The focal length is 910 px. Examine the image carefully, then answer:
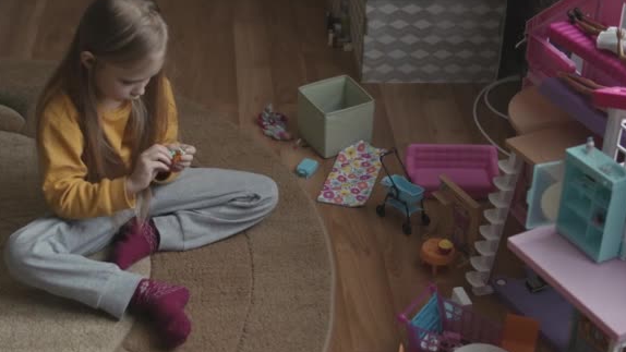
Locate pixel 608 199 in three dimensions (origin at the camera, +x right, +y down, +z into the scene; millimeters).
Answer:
(430, 35, 1334)

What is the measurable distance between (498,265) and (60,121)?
2.96 ft

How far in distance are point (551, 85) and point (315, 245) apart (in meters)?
0.55

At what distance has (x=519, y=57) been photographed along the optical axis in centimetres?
240

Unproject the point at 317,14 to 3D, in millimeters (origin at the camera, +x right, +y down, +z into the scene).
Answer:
(15, -493, 2784)

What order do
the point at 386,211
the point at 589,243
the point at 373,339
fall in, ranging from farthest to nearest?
the point at 386,211, the point at 373,339, the point at 589,243

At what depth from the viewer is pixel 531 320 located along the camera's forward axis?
156cm

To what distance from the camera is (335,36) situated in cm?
260

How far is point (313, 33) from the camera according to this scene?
2680mm

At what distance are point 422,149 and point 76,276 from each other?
33.4 inches

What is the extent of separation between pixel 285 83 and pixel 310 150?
1.11 ft

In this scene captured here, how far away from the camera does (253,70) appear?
250 centimetres

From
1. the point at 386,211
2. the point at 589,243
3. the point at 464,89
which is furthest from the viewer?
the point at 464,89

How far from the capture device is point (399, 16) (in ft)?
7.56

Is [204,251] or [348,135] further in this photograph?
[348,135]

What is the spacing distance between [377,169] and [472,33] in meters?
0.51

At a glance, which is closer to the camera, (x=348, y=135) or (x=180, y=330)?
(x=180, y=330)

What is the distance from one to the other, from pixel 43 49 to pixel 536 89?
1442mm

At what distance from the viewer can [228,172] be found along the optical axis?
186 cm

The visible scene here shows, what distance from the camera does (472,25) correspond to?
234cm

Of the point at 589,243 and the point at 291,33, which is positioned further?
the point at 291,33

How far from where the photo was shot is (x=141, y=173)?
158 centimetres

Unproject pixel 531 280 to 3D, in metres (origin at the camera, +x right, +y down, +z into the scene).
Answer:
(0.42, 0.20, 1.76)
